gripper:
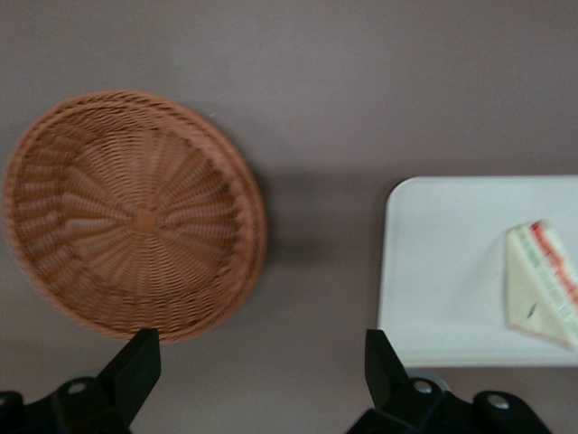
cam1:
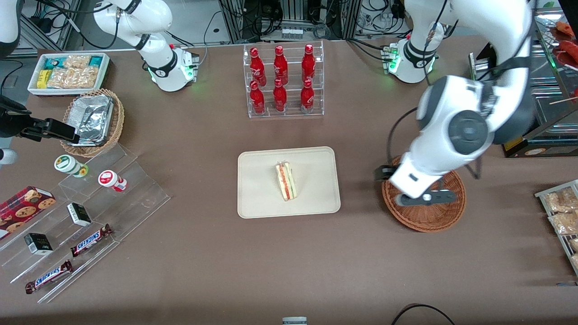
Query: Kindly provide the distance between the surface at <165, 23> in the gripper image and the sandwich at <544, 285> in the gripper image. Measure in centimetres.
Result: 51.9
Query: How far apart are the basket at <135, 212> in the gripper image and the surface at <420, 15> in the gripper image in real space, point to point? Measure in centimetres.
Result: 39.4
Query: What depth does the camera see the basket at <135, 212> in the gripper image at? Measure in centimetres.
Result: 42.5
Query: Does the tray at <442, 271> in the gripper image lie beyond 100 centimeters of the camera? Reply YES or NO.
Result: NO
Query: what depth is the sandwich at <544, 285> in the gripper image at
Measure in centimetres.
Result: 40.4
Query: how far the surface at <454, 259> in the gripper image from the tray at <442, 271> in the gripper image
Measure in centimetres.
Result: 2.2
